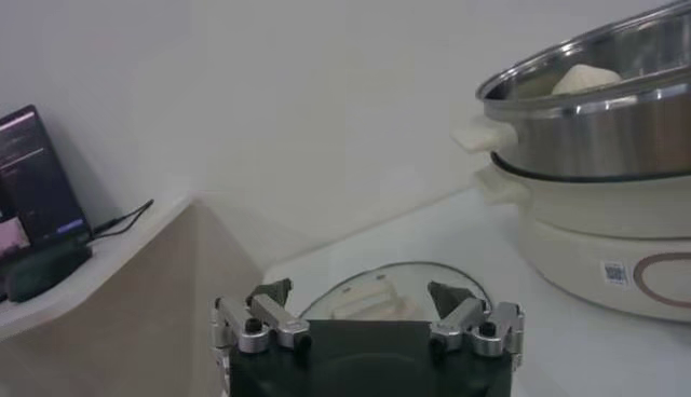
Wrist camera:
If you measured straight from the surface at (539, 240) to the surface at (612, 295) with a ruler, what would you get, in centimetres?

7.9 centimetres

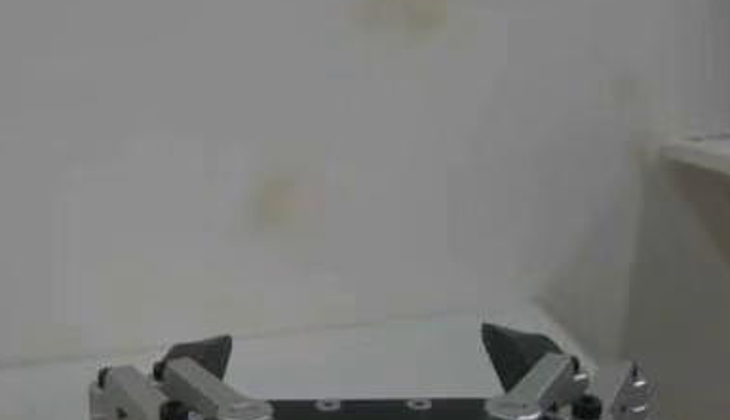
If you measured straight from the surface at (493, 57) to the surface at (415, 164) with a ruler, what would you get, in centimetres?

12.6 centimetres

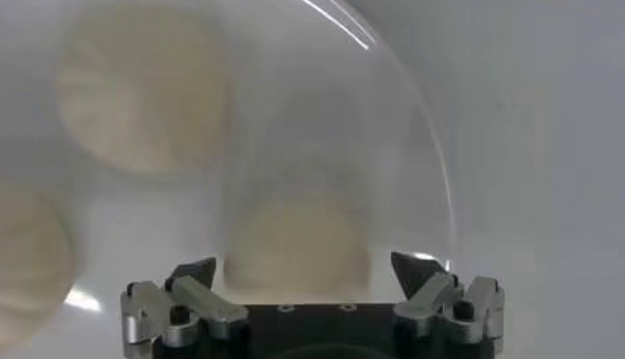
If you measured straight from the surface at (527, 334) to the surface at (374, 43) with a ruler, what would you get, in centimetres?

21.4 centimetres

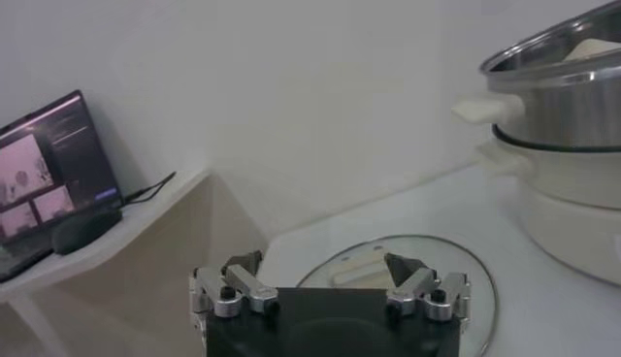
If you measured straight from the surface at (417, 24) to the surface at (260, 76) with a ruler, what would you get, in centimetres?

30.2 centimetres

